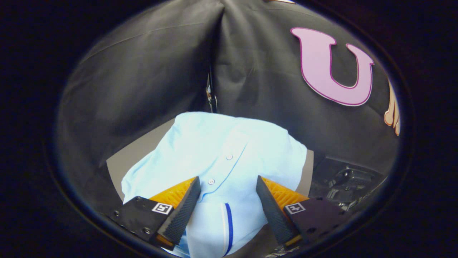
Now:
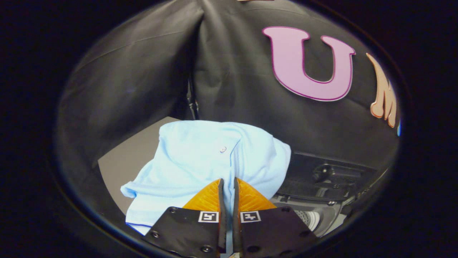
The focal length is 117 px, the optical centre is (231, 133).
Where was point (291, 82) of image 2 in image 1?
[318, 84]
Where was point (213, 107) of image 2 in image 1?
[235, 104]
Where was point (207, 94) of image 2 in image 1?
[229, 89]
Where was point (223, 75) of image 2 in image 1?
[247, 70]
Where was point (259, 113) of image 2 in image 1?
[283, 112]
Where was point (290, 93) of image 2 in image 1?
[316, 94]
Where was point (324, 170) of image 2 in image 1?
[345, 173]
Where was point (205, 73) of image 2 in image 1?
[228, 67]
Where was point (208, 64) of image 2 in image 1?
[232, 58]
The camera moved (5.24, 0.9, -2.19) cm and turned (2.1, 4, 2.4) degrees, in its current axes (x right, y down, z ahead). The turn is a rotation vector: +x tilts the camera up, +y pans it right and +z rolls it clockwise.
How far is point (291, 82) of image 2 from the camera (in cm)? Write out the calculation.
Same point in image 1: (318, 84)
Lens distortion: too large to triangulate
Depth ≈ 31.4 cm
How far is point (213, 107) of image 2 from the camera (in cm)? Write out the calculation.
Same point in image 1: (235, 104)
Lens distortion: too large to triangulate
Depth ≈ 48.5 cm
